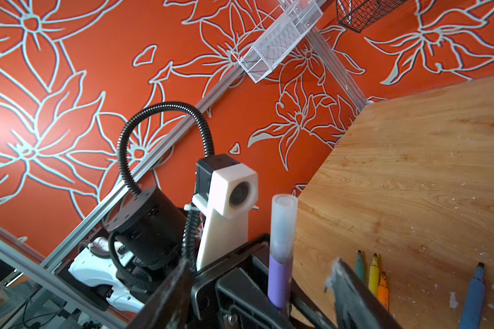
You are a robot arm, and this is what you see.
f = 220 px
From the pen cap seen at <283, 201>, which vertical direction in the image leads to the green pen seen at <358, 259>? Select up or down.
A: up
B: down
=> B
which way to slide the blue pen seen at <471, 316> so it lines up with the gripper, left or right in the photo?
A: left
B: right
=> A
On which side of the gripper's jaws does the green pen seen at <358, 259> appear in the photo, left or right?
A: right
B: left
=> A
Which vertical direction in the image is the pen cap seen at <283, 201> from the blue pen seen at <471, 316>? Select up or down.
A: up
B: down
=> A
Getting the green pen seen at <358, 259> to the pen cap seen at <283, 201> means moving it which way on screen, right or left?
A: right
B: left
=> B
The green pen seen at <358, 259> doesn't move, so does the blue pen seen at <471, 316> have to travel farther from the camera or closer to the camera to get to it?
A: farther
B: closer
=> A
